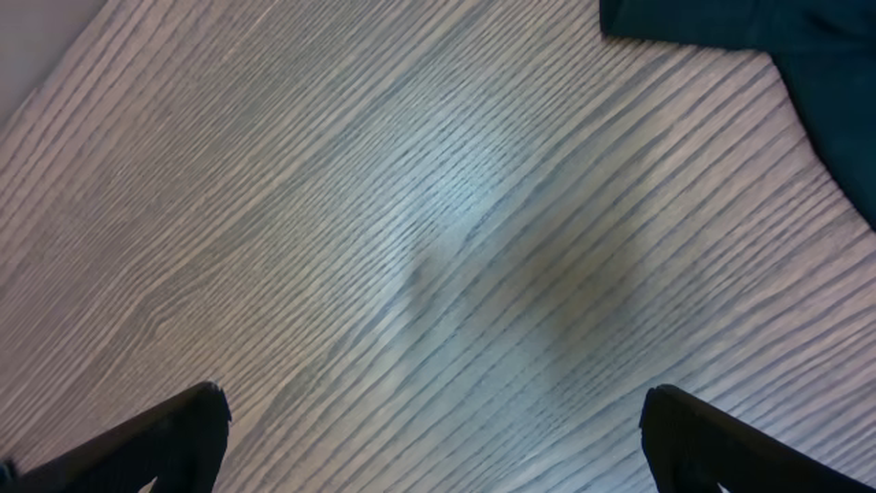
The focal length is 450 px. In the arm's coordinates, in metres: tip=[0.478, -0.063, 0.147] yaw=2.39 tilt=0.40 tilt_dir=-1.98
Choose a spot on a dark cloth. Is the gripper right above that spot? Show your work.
Dark cloth: pixel (816, 33)
Going straight down, the gripper lands at: (474, 292)
Offset right in the picture ~ 0.160 m
Offset up in the picture ~ 0.130 m
Picture right, in the arm's axes = (cos(yaw), sin(yaw)) = (cos(2.39), sin(2.39)) = (-0.731, 0.683)
Picture up, in the arm's axes = (-sin(yaw), cos(yaw)) = (-0.683, -0.731)
Move = offset right * picture right + offset up * picture up = 0.160 * (-0.731, 0.683) + 0.130 * (-0.683, -0.731) = (-0.206, 0.014) m
Goal = tip + move = (0.478, -0.063) + (-0.206, 0.014) = (0.272, -0.049) m
Distance to move = sqrt((-0.206)**2 + 0.014**2) = 0.206 m
Lined up (within 0.02 m)? 0.206 >= 0.02, so no
